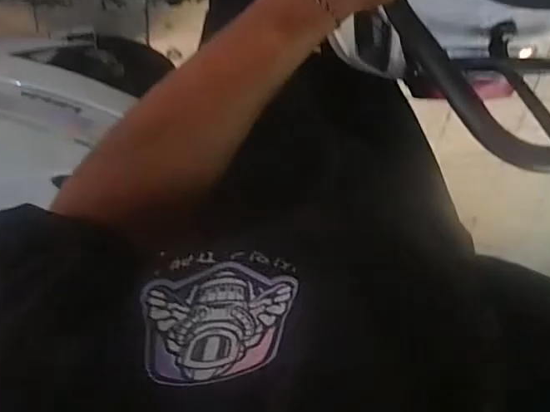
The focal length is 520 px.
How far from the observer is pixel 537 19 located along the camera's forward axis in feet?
1.576

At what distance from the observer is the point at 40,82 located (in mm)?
721

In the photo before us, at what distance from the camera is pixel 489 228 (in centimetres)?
200.7

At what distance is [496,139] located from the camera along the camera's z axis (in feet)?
1.158

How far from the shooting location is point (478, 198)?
5.990 ft

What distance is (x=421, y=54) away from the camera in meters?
0.369

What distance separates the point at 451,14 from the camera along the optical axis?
479 mm
